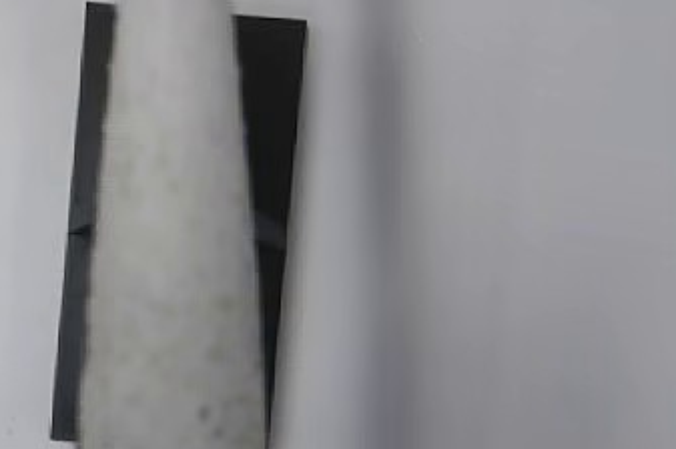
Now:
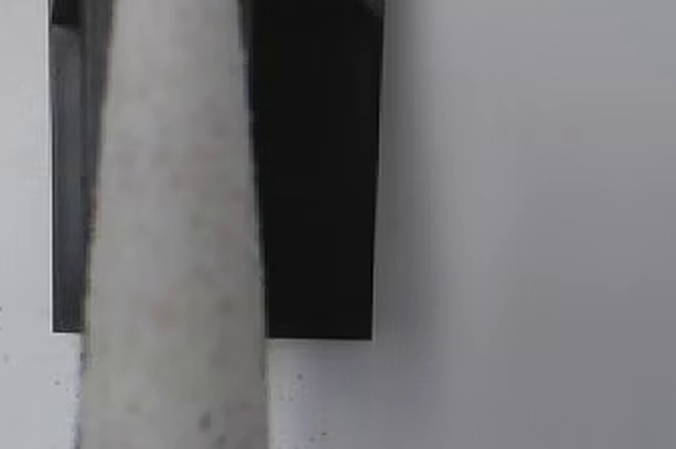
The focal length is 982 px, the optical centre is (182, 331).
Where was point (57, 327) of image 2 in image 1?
[53, 436]
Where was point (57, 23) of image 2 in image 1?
[75, 233]
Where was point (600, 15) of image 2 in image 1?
[421, 257]
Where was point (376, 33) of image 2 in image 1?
[278, 257]
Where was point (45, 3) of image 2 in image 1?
[66, 216]
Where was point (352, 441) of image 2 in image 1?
out of view
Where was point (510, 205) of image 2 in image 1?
[362, 373]
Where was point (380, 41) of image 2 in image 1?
[281, 262]
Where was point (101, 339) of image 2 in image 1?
moved
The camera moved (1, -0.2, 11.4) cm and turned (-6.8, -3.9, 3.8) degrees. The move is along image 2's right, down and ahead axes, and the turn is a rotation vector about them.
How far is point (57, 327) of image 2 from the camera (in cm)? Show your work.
In image 1: (53, 436)
Lens distortion: small
With the camera's turn undone = (53, 436) rotated by (6.8, 3.9, -3.8) degrees = (124, 325)
Parallax in x = 124 - 57 = 67 px
Pixels from centre = 124 - 182 = -58 px
Depth = (focal length * move right - pixels from centre * move ahead) / parallax = (982 * 1 - (-58) * 11.4) / 67 = (982 - (-661.2)) / 67 = 1643.2 / 67 = 24.5 cm
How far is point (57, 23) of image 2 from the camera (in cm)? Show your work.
In image 1: (75, 233)
Lens distortion: small
With the camera's turn undone = (75, 233) rotated by (6.8, 3.9, -3.8) degrees = (131, 119)
Parallax in y = 119 - 23 = 96 px
Pixels from centre = 119 - 331 = -212 px
Depth = (focal length * move down - pixels from centre * move ahead) / parallax = (982 * (-0.2) - (-212) * 11.4) / 96 = (-196.4 - (-2416.8)) / 96 = 2220.4 / 96 = 23.1 cm
